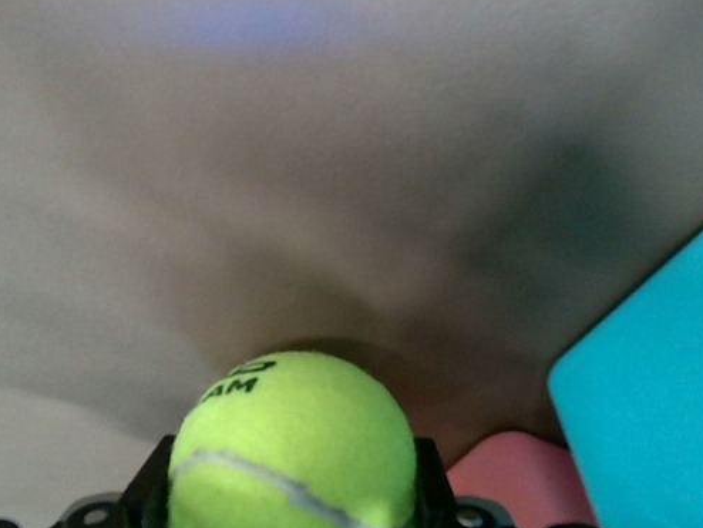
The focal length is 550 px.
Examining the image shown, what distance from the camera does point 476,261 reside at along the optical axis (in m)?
0.147

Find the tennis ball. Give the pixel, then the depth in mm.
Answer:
[291, 468], 117 mm

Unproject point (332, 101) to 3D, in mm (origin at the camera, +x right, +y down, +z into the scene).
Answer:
(-4, -35, 119)

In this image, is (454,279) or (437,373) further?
(437,373)

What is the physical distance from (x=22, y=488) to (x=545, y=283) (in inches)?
7.22

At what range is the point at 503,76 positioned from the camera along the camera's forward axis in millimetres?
119

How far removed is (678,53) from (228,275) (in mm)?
116

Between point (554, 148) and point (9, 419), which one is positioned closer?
point (554, 148)

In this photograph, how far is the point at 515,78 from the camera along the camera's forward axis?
12.0cm

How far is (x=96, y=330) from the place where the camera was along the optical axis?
0.148 m

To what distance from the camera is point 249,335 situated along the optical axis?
15.4 centimetres

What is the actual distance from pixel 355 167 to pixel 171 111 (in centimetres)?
4.2

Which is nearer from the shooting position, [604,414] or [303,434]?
[303,434]

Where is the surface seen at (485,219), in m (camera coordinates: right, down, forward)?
(0.034, -0.011, 0.140)

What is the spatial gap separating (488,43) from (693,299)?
82 millimetres

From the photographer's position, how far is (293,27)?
110 mm

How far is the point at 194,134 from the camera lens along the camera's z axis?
0.394 ft

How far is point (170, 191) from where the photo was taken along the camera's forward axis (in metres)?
0.127
